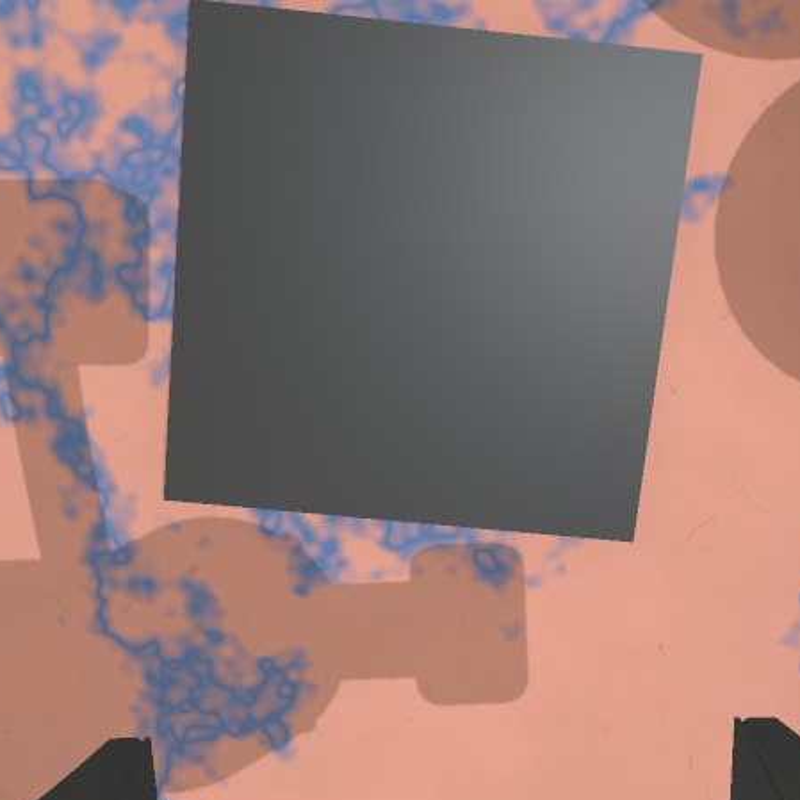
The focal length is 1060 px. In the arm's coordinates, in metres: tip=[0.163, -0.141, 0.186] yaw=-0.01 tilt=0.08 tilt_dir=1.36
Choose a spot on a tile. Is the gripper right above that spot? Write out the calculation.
Tile: pixel (421, 269)
Where the gripper would land: (429, 550)
Offset right in the image ~ 0.000 m
Offset up in the image ~ 0.066 m
Image right, in the arm's axes = (cos(yaw), sin(yaw)) = (cos(-0.01), sin(-0.01)) = (1.000, -0.010)
Image up, in the arm's axes = (-sin(yaw), cos(yaw)) = (0.010, 1.000)
Move = offset right * image right + offset up * image up = 0.000 * (1.000, -0.010) + 0.066 * (0.010, 1.000) = (0.001, 0.066) m
Target = tip + move = (0.163, -0.141) + (0.001, 0.066) = (0.164, -0.075) m
Distance to move = sqrt(0.001**2 + 0.066**2) = 0.066 m
Lined up (within 0.02 m)? 0.066 >= 0.02, so no
